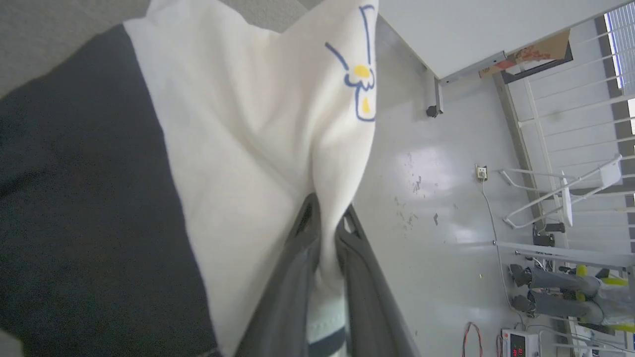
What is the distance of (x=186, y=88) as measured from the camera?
0.466 ft

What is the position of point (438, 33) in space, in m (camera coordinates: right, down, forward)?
(0.507, -0.606, 1.011)

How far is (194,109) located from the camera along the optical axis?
0.14 m

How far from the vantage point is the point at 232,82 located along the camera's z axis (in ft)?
0.46

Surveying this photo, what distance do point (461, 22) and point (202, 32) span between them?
1158mm

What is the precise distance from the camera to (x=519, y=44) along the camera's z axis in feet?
3.30

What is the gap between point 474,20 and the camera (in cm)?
93.5

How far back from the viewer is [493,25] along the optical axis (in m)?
0.95

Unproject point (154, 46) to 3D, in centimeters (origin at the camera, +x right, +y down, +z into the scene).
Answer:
(-9.5, -7.6, 13.9)

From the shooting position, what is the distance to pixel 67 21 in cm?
13.2

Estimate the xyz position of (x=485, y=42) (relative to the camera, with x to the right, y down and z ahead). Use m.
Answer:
(0.720, -0.580, 1.027)

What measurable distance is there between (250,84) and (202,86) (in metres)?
0.03

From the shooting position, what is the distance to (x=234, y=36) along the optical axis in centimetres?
14.6

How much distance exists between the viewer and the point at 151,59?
137 mm
